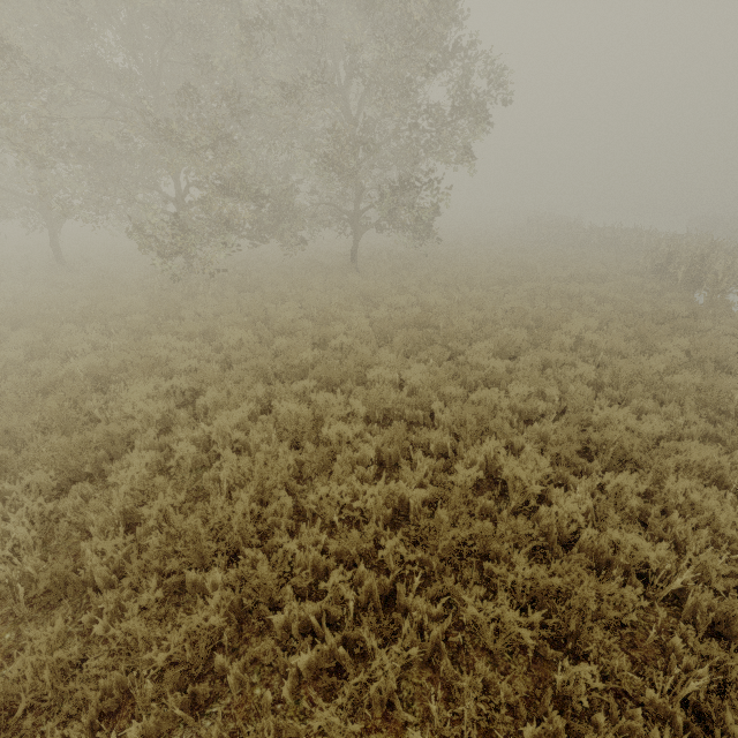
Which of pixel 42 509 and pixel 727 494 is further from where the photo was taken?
pixel 727 494

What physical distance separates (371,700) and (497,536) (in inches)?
78.8

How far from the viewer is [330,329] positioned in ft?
30.8

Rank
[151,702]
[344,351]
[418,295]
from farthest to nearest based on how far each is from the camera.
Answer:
[418,295]
[344,351]
[151,702]

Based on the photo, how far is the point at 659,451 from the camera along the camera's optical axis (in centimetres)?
546

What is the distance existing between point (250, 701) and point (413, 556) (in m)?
1.84

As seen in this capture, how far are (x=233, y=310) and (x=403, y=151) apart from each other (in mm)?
10467

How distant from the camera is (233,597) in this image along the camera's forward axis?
11.3ft

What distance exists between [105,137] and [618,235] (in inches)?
1161

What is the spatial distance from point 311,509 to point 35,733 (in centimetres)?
284

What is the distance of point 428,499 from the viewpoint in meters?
4.77

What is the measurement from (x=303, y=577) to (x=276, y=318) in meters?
8.42

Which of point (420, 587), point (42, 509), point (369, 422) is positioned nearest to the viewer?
point (420, 587)

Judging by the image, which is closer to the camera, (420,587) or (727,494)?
(420,587)

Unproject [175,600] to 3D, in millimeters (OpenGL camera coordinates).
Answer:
(-1969, -2357, -3762)

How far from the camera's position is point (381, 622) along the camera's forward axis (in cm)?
362

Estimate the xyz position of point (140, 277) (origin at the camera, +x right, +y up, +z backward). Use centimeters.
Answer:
(-965, 387, -1556)

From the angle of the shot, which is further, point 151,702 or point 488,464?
point 488,464

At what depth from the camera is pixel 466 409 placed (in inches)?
240

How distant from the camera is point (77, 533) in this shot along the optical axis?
176 inches

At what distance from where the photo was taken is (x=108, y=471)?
5262 millimetres

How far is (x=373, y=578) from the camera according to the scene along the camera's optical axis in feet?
11.9

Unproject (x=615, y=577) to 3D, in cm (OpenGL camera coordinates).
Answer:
(262, -222, -393)
